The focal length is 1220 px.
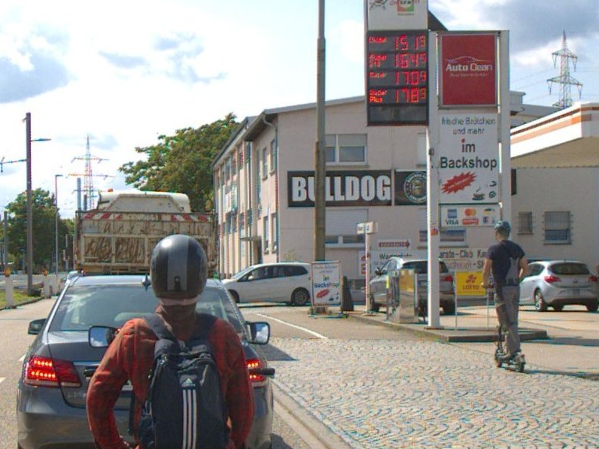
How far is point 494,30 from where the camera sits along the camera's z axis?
2627cm

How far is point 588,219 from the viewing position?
62.0m

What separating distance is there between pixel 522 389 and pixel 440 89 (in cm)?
1235

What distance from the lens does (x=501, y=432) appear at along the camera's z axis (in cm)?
1107

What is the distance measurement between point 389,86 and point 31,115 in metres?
46.4

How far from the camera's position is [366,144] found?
5063 centimetres

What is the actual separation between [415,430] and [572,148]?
22.7 meters

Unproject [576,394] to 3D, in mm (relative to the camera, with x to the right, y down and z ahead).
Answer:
(3090, 1826, 13995)

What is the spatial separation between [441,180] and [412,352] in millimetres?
5950

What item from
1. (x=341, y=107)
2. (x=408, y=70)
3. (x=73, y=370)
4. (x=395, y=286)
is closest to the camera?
(x=73, y=370)

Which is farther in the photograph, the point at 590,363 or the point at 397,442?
the point at 590,363

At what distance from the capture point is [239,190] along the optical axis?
224 feet

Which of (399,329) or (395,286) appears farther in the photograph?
(395,286)

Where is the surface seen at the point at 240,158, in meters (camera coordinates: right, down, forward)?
(-3.20, -3.38, 65.45)

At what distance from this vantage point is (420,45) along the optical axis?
26.2 meters

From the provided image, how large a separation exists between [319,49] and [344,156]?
1365 cm

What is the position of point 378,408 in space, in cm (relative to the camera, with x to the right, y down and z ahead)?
(85, 190, 1332)

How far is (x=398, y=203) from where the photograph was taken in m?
50.6

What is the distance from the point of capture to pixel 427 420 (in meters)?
12.1

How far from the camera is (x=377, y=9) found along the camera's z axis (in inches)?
1023

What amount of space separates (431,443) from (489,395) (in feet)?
11.7

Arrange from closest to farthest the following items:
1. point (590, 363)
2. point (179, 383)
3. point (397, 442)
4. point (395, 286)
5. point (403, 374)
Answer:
point (179, 383) → point (397, 442) → point (403, 374) → point (590, 363) → point (395, 286)

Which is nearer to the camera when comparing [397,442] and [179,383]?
[179,383]
